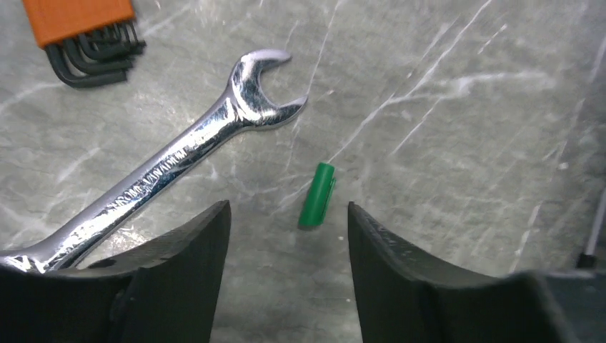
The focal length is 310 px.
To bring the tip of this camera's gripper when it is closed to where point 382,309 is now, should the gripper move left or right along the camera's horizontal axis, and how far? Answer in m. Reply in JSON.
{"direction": "right", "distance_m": 0.029}

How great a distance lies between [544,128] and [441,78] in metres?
0.108

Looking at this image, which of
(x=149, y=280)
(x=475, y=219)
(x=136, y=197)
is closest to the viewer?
(x=149, y=280)

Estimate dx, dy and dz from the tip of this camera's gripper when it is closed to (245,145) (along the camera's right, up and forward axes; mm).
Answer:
(-29, 35, 44)

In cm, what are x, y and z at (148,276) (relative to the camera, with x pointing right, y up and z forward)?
(-3.6, -2.4, 7.1)

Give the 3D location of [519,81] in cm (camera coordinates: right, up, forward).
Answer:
(17.6, 7.4, 24.7)

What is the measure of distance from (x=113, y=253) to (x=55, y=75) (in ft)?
0.339

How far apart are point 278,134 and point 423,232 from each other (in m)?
0.128

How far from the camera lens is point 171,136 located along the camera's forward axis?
182 millimetres

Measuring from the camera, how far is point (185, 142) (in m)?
0.181

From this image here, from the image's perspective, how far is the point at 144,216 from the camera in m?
0.180

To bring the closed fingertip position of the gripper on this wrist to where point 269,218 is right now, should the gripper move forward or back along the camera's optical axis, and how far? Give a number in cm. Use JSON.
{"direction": "forward", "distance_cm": 4.9}

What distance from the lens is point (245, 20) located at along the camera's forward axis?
191 millimetres

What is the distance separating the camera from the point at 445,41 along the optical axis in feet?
0.748

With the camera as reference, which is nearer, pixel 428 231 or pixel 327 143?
pixel 327 143

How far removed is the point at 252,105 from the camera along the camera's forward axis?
7.32 inches

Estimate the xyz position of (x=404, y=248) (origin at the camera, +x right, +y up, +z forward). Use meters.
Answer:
(0.031, -0.022, 0.092)

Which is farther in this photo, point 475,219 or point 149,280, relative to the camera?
point 475,219

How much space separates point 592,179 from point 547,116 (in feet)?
0.247

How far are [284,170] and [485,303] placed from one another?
0.529 feet

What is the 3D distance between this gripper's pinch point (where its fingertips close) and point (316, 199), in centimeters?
4.8

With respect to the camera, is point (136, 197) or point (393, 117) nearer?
point (136, 197)

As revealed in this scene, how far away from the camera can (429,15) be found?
0.224 metres

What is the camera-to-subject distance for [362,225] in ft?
0.381

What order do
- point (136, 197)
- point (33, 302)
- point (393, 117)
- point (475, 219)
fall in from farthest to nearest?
1. point (475, 219)
2. point (393, 117)
3. point (136, 197)
4. point (33, 302)

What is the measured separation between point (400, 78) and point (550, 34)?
14.8 centimetres

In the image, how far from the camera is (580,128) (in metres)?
0.264
